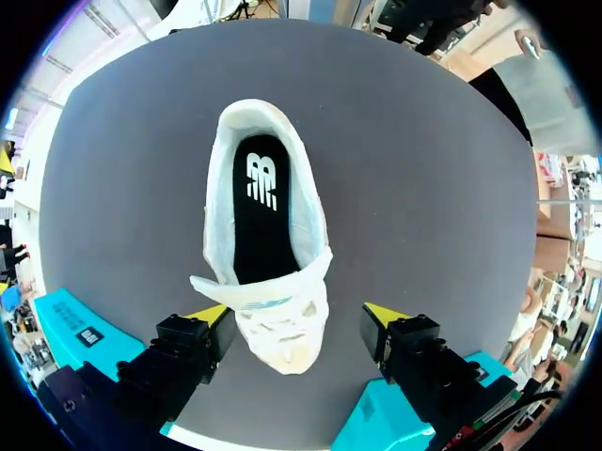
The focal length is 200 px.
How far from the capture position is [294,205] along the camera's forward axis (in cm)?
19.2

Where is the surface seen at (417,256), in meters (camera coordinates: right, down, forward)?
(0.168, 0.038, 0.246)

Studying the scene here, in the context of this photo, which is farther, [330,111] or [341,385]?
[341,385]

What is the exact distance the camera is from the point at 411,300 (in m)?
0.249

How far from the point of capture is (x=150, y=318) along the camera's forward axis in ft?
0.767

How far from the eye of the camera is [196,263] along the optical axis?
0.765 feet

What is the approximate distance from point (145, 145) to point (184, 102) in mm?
90

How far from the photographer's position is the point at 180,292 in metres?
0.234

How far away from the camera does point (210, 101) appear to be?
8.74 inches

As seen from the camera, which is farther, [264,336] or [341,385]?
[341,385]

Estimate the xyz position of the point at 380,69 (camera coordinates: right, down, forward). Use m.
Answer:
(0.135, -0.266, 0.229)

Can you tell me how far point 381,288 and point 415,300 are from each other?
6.8 centimetres

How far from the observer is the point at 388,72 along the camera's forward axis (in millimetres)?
230

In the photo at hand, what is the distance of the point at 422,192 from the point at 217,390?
0.467 meters

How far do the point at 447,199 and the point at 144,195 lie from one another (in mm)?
458

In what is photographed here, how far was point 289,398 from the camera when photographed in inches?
9.88

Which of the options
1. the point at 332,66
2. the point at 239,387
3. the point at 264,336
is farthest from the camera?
the point at 239,387
